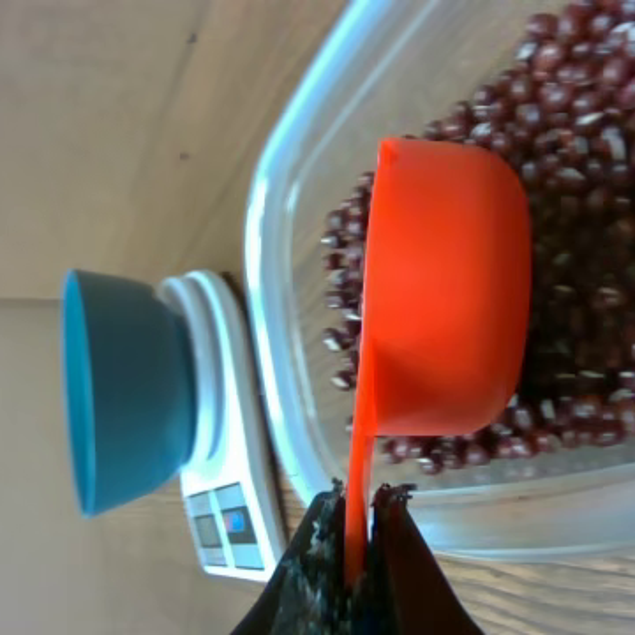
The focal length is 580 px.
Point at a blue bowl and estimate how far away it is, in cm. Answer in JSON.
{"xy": [127, 367], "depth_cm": 32.9}
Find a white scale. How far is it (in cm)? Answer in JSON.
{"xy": [226, 473], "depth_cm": 37.4}
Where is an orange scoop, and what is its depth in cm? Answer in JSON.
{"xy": [445, 291], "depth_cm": 9.6}
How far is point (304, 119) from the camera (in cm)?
15.4
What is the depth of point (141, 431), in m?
0.34
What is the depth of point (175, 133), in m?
0.54
